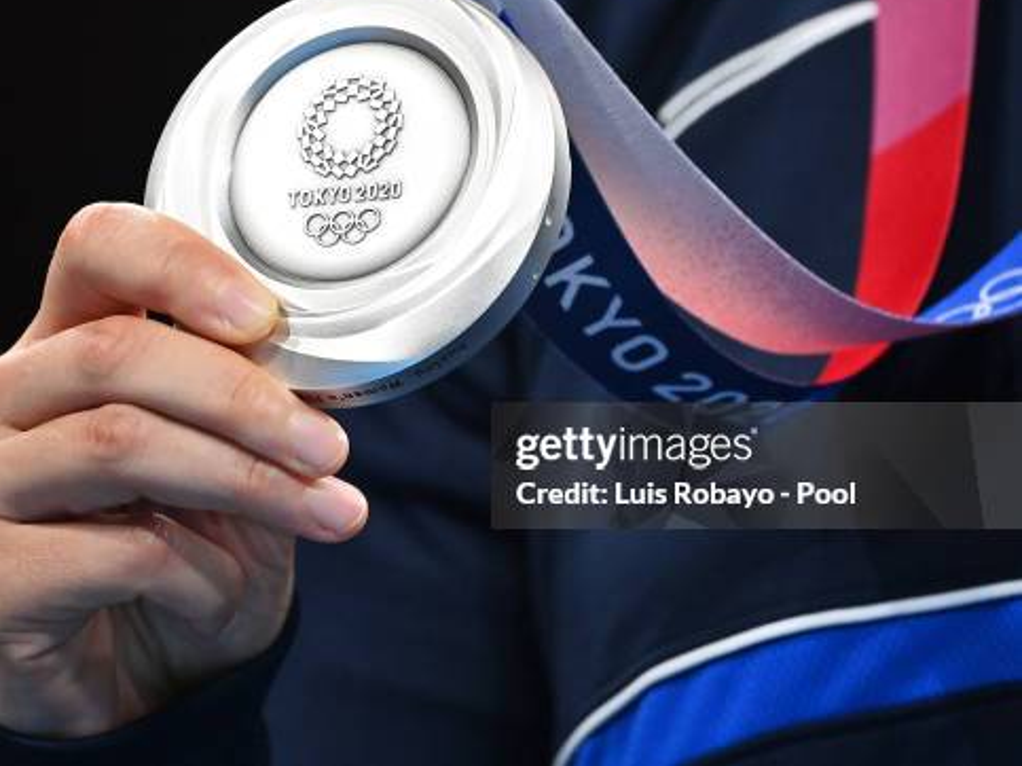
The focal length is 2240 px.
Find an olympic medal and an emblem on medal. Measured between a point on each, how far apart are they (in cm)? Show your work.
Olympic medal: pixel (371, 178), depth: about 44.8 cm
Emblem on medal: pixel (348, 155), depth: about 45.1 cm
Offset in the image plane: about 0.7 cm
Depth offset = 45.1 - 44.8 = 0.3 cm
Distance = sqrt(offset in the image plane^2 + depth offset^2) = sqrt(0.7^2 + 0.3^2) = 0.8 cm
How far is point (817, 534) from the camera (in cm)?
57.5
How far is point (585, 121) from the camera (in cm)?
50.2
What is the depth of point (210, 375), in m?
0.433
